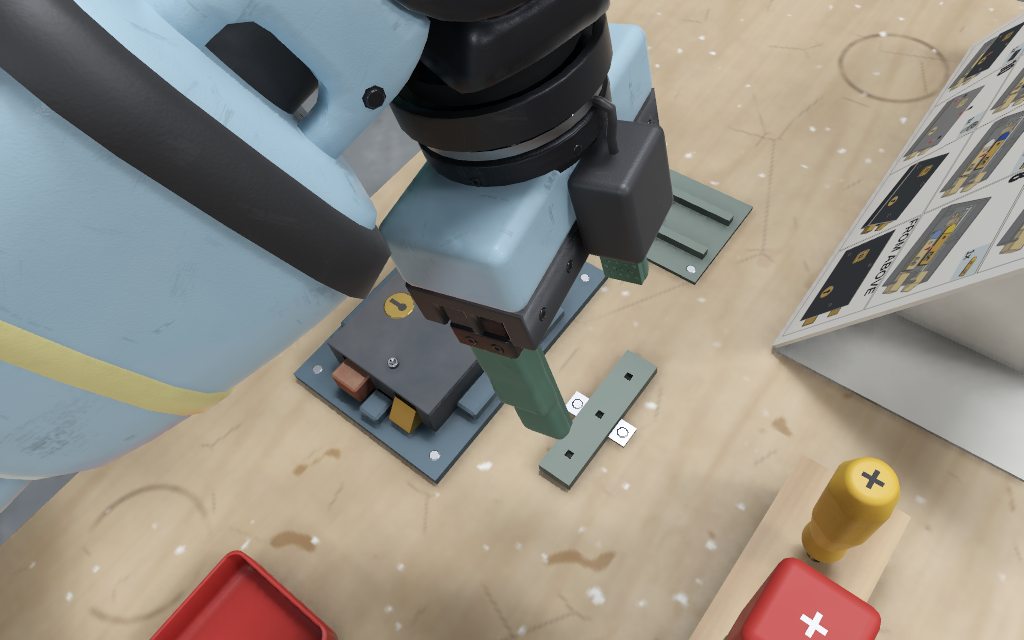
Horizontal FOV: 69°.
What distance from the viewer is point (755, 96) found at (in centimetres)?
75.5

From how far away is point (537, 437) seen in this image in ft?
1.92

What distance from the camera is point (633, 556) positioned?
52.8 centimetres

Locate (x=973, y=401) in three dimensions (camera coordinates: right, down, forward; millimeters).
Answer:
(343, 61, 559)

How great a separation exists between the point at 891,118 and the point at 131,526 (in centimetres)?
75.9

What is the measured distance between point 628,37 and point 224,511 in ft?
1.58

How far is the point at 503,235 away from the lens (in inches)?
8.50

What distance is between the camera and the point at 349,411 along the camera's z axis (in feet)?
1.98

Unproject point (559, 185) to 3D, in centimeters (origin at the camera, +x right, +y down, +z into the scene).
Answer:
(1.5, -4.1, 23.1)

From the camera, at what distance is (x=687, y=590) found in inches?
20.16

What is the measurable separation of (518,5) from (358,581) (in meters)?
0.46

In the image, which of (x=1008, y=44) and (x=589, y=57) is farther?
(x=1008, y=44)

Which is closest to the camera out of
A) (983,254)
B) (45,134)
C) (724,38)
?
(45,134)

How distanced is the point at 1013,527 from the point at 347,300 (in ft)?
1.77

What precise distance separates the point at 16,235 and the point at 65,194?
12 millimetres

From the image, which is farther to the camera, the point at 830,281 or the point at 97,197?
the point at 830,281

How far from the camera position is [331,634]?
0.50m

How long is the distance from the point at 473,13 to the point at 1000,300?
19.81 inches

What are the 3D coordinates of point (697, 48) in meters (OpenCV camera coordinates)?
(0.198, -0.290, 0.803)

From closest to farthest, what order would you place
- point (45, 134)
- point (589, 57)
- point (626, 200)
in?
point (45, 134) < point (589, 57) < point (626, 200)

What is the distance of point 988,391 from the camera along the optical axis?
561 mm

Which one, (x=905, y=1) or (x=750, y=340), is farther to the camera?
(x=905, y=1)

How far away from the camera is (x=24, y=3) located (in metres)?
0.12
